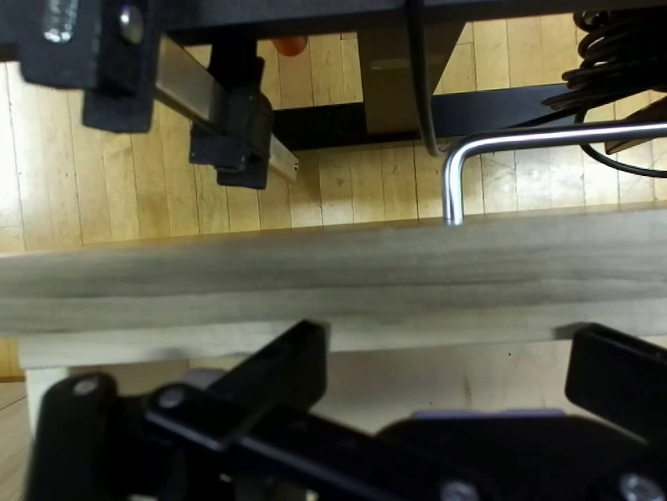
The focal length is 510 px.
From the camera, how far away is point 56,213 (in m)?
0.969

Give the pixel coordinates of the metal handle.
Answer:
(599, 136)

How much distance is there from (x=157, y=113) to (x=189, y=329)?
893mm

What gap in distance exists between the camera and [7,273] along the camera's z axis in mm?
126

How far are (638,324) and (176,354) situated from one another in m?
0.119

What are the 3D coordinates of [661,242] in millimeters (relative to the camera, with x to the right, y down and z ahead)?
(73, -2, 113)

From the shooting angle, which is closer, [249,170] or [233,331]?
[233,331]

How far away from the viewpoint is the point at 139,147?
37.20 inches

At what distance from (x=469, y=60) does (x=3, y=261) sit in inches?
35.89

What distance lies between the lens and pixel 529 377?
0.223 m

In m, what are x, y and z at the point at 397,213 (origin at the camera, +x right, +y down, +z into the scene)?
(0.115, -0.066, 0.911)

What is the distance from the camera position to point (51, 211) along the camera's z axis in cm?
96.9

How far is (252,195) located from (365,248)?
83.5 centimetres

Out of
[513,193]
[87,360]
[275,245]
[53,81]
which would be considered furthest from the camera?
[513,193]

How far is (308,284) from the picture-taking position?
12.0cm

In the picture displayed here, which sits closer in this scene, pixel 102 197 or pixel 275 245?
pixel 275 245

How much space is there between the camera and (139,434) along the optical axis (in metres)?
0.091

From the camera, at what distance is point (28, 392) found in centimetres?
14.7
